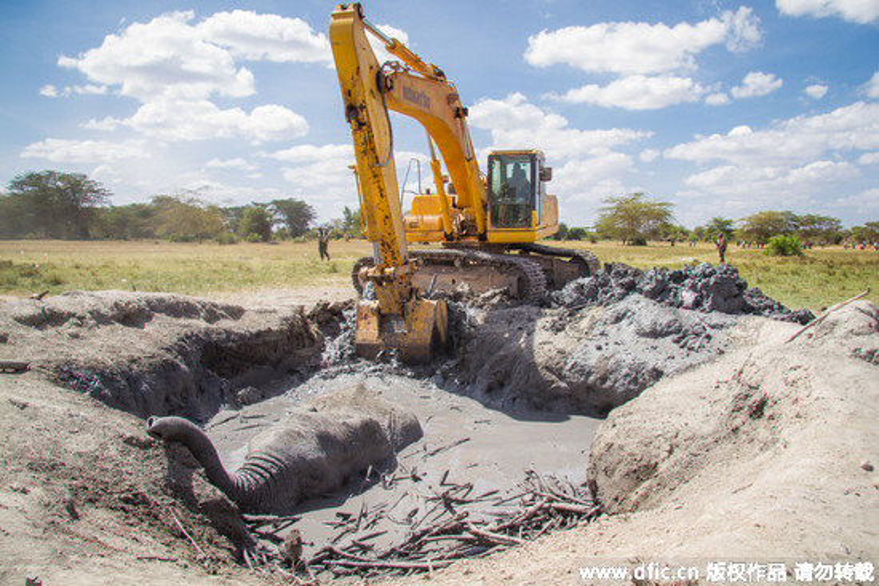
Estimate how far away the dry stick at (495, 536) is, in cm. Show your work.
Opposite edges: (465, 527), (521, 544)
Real size ≈ 36.5 cm
Apparent size = sqrt((521 - 465)^2 + (544 - 527)^2) = 59 px
Focal length ≈ 550 px
Distance from the camera = focal length * real size / apparent size = 550 * 36.5 / 59 = 340.3 cm
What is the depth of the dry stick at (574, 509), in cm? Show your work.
Opposite edges: (550, 505), (595, 512)
Real size ≈ 32.0 cm
Apparent size = sqrt((595 - 550)^2 + (512 - 505)^2) = 46 px
Distance from the camera = focal length * real size / apparent size = 550 * 32.0 / 46 = 382.6 cm
